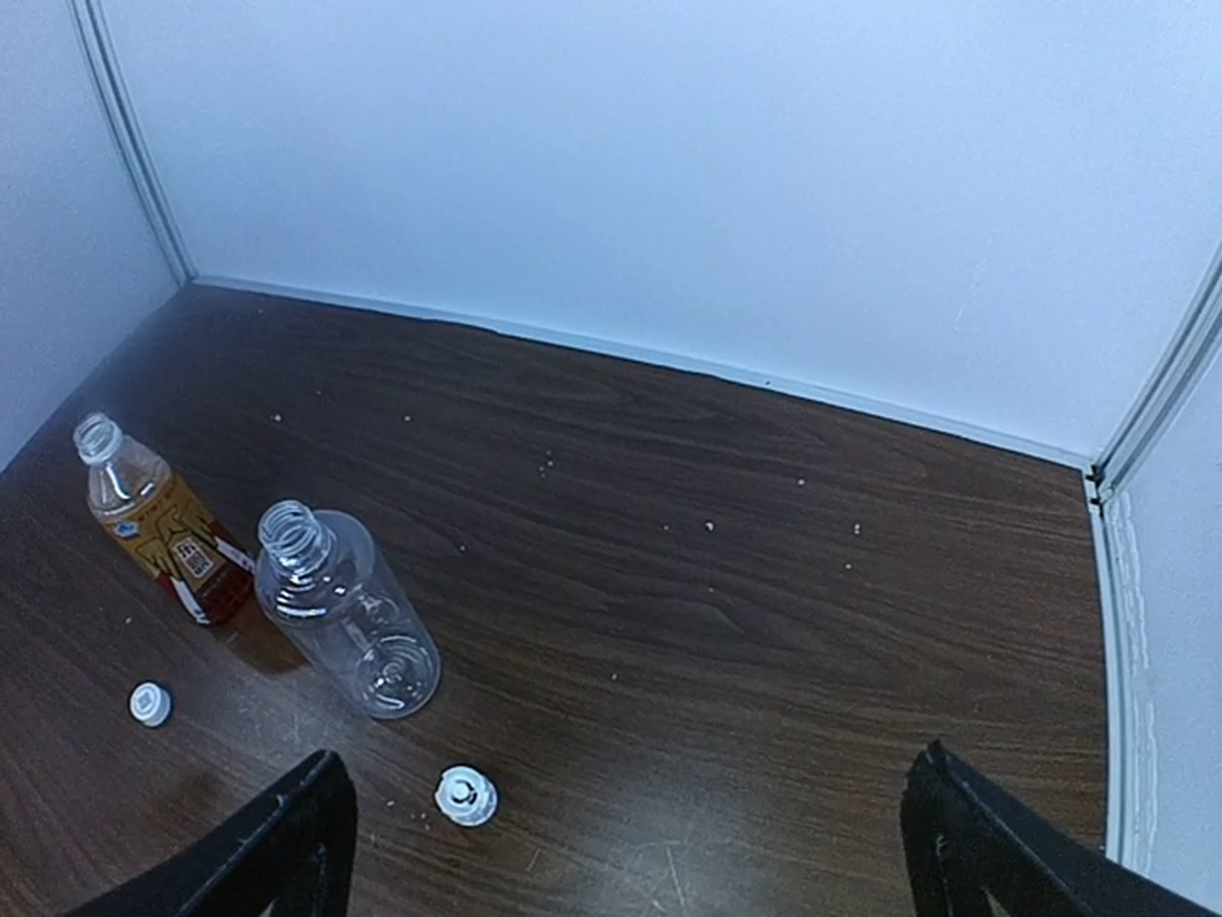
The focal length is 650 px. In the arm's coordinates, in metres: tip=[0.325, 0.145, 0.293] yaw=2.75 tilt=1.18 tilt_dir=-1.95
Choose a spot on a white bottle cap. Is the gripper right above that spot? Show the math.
White bottle cap: pixel (464, 797)
Where the gripper would land: (643, 911)
Offset right in the image: about -0.098 m
Offset up in the image: about 0.060 m
Image right, in the arm's axes = (cos(yaw), sin(yaw)) = (cos(2.75), sin(2.75)) = (-0.924, 0.382)
Image up, in the arm's axes = (-sin(yaw), cos(yaw)) = (-0.382, -0.924)
Move = offset right * image right + offset up * image up = -0.098 * (-0.924, 0.382) + 0.060 * (-0.382, -0.924) = (0.068, -0.093) m
Target = tip + move = (0.325, 0.145) + (0.068, -0.093) = (0.393, 0.052) m
Distance to move = sqrt(0.068^2 + (-0.093)^2) = 0.115 m
Lined up (within 0.02 m)? 0.115 >= 0.02, so no
